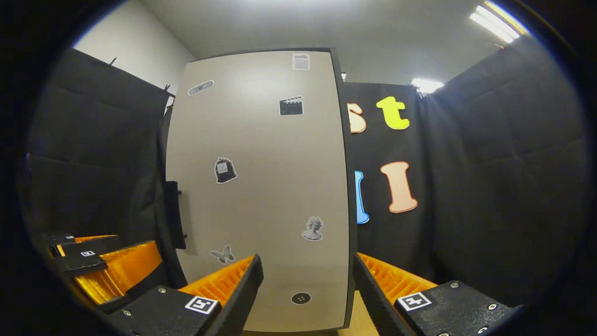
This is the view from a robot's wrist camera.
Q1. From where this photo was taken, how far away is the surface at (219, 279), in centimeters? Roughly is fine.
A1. 8

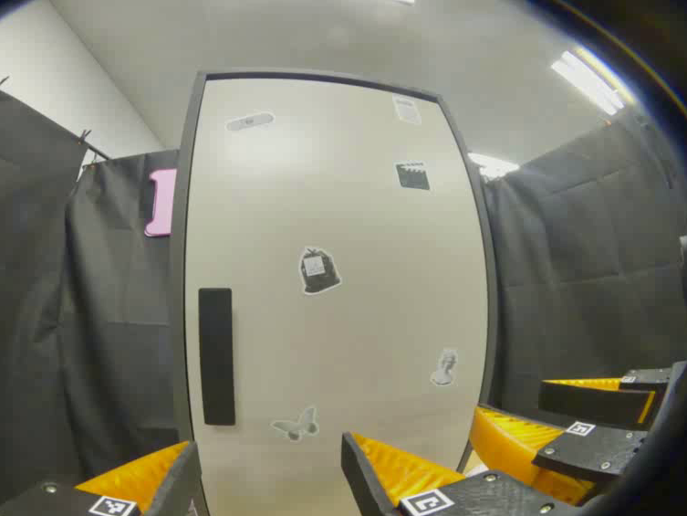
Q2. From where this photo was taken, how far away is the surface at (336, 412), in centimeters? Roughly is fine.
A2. 26

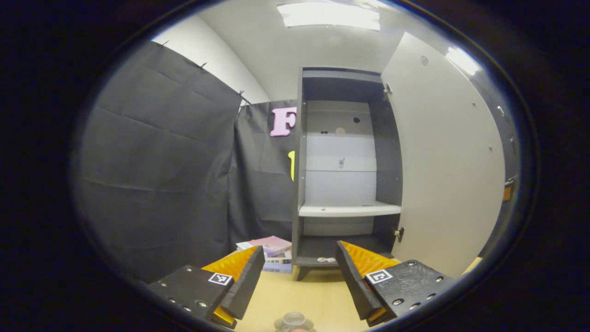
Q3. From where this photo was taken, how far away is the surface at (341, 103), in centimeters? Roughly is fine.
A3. 76

